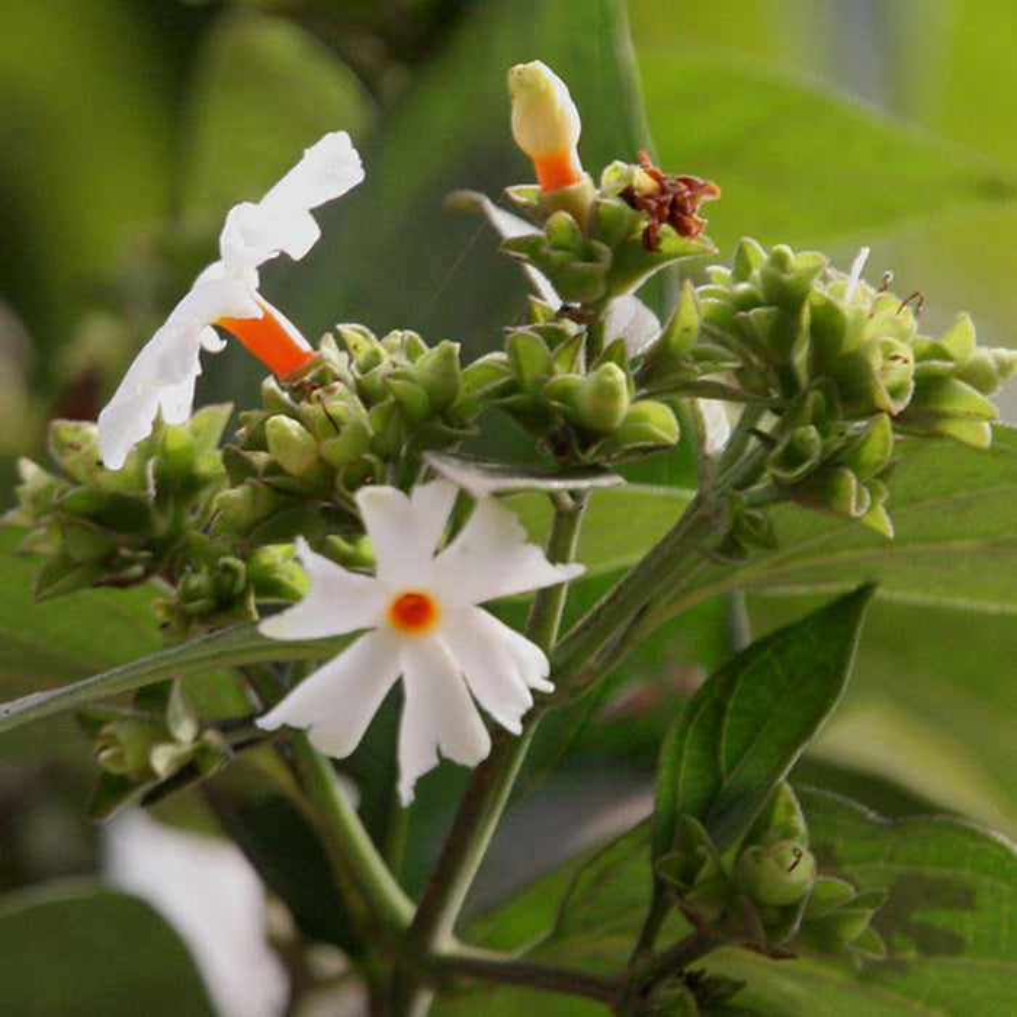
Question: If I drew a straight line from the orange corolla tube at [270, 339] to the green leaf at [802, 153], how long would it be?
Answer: 110 millimeters.

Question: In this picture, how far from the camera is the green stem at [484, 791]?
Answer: 192 millimeters.

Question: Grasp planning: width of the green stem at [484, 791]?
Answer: 3 millimeters.

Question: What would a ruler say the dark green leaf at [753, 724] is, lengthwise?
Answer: 27 millimeters.

